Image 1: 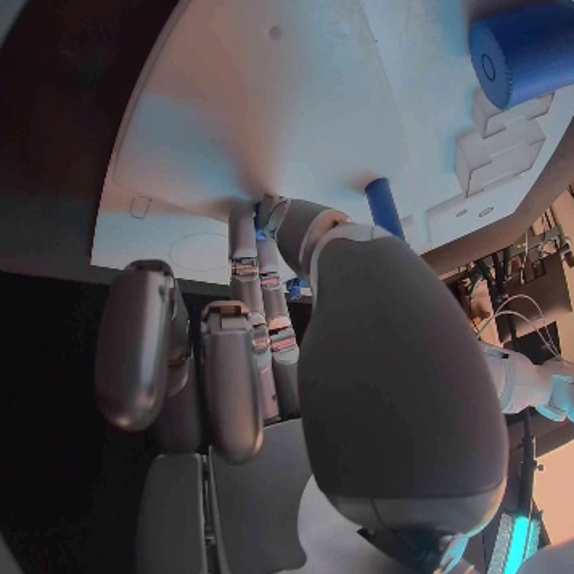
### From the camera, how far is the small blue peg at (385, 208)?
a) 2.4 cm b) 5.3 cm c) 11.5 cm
c

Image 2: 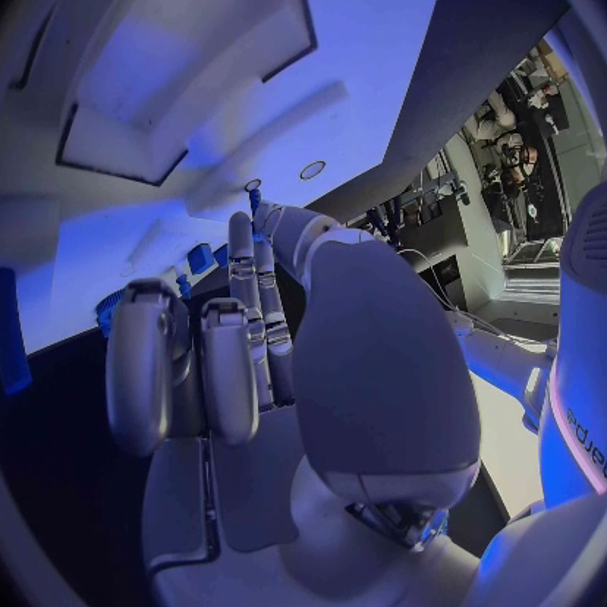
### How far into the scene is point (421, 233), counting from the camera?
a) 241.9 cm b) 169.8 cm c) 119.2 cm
c

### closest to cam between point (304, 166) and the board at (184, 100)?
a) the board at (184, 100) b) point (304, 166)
a

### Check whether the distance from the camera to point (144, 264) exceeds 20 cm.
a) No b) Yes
a

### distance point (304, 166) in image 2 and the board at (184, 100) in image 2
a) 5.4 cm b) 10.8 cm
b

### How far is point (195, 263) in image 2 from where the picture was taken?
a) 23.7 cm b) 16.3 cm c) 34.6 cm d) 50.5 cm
b

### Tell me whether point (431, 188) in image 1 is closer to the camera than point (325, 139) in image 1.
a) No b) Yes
a

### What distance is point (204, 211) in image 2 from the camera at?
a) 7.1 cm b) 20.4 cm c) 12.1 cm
c

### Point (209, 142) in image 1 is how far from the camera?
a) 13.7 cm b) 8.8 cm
b

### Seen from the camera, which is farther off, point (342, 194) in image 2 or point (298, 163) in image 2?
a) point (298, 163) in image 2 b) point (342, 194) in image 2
b

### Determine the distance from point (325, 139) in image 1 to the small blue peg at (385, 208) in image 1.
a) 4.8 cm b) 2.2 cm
a

